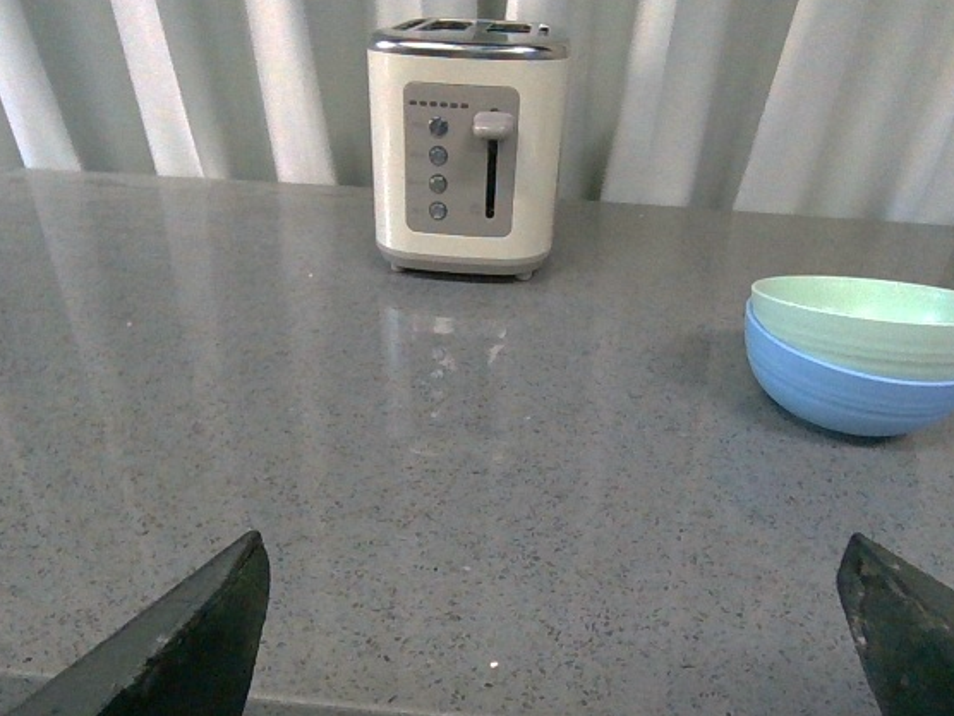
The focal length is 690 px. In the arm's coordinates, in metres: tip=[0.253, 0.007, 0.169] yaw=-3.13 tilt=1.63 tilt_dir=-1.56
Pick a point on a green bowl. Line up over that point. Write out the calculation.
Green bowl: pixel (879, 327)
Where the gripper would land: below the picture
Offset right in the picture: about 0.190 m
Offset up in the picture: about 0.237 m
Picture right, in the arm's axes = (cos(yaw), sin(yaw)) = (cos(-3.13), sin(-3.13)) = (-1.000, -0.012)
Picture up, in the arm's axes = (-sin(yaw), cos(yaw)) = (0.012, -1.000)
Move = offset right * picture right + offset up * picture up = 0.190 * (-1.000, -0.012) + 0.237 * (0.012, -1.000) = (-0.187, -0.239) m
Target = tip + move = (0.253, 0.007) + (-0.187, -0.239) = (0.066, -0.232) m
Length of the move = sqrt((-0.187)^2 + (-0.239)^2) = 0.303 m
Lined up before the move (within 0.02 m)? 0.303 >= 0.02, so no
